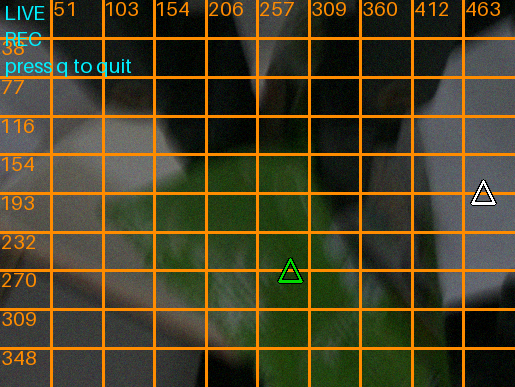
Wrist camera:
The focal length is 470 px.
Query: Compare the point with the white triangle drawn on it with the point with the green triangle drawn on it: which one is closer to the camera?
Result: the point with the green triangle drawn on it
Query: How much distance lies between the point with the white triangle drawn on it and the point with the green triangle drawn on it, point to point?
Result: around 35.2 cm
